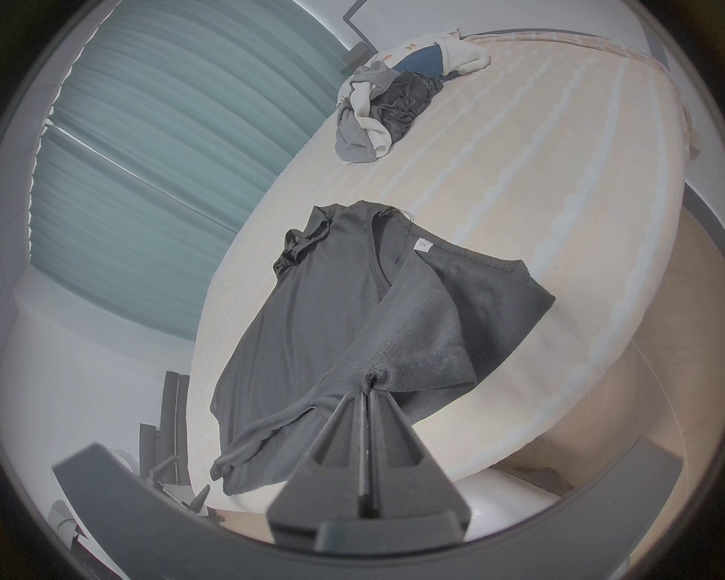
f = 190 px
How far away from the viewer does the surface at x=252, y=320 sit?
approximately 40.9 cm
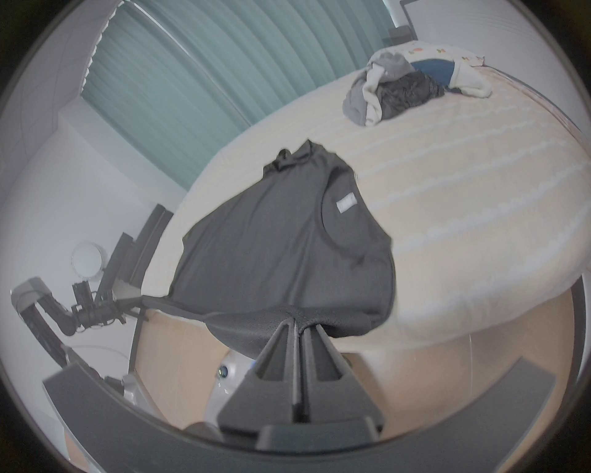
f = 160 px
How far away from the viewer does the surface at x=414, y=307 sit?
approximately 13.5 cm
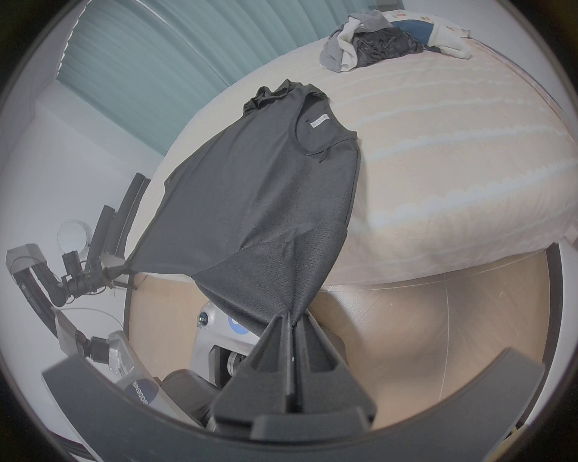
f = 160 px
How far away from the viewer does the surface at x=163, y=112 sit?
approximately 127.4 cm
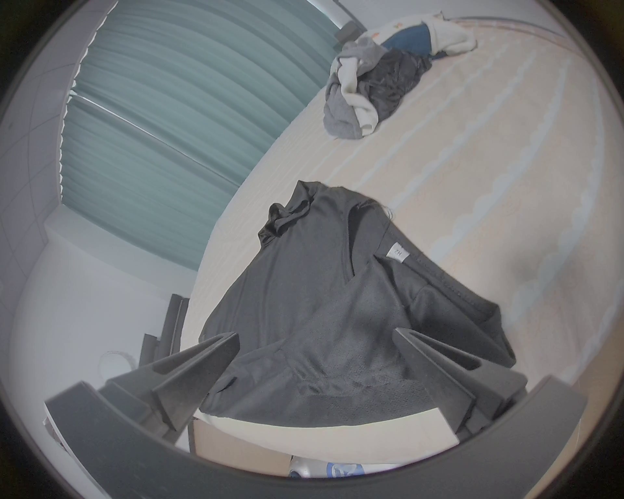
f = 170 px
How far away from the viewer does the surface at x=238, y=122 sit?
approximately 115.8 cm
